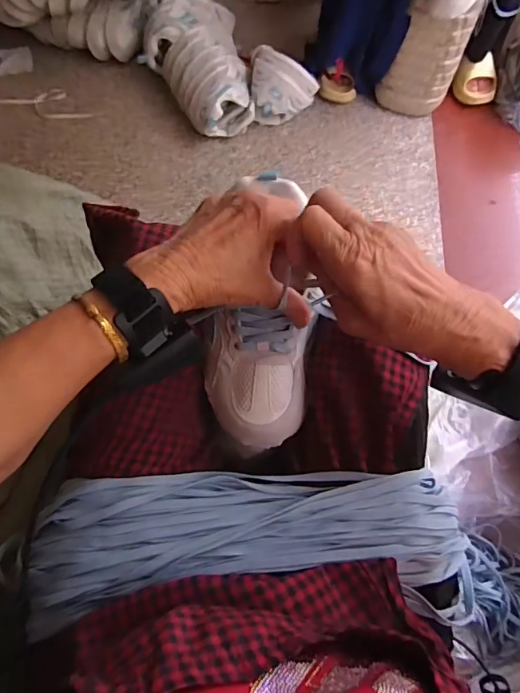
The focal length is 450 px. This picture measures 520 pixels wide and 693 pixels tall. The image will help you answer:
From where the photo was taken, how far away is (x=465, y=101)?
1.162 metres

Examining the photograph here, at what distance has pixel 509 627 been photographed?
644 millimetres

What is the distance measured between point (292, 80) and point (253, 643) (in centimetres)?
113.6

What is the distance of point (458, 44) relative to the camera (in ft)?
3.358

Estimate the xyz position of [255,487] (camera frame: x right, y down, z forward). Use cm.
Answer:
(-0.4, 12.1, 37.9)

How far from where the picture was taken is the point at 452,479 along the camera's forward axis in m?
0.760

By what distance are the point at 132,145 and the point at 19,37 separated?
0.514m

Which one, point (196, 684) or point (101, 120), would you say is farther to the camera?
point (101, 120)

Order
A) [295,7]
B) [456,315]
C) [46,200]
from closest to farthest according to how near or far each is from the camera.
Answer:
[456,315], [46,200], [295,7]

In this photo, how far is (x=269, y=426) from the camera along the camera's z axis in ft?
1.293

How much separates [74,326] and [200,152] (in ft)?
3.220

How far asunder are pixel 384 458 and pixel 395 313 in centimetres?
13.8

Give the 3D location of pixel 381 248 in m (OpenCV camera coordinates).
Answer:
(0.076, -0.061, 0.286)

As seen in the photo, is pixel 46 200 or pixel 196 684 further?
pixel 46 200

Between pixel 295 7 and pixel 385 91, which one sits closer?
pixel 385 91

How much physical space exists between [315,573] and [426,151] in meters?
1.085

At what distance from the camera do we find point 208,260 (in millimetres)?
307

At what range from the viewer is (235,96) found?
1.043 m

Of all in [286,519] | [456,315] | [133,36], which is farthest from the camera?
[133,36]

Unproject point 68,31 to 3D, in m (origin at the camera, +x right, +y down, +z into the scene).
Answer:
(-0.494, -0.809, 1.189)

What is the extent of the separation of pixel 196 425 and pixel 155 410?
0.045 meters

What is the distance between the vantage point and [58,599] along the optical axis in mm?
342

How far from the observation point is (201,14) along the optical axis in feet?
3.849
